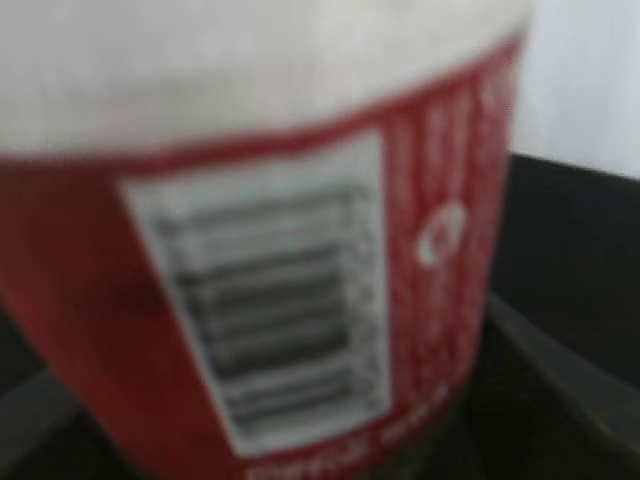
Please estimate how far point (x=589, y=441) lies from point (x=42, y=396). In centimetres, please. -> 7.8 centimetres
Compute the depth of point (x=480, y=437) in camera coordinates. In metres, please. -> 0.105 metres
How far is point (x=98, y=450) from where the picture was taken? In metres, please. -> 0.078 metres
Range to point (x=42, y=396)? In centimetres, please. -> 7.4 centimetres
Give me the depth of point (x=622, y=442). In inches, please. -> 2.4 inches
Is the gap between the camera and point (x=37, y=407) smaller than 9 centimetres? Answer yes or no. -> yes
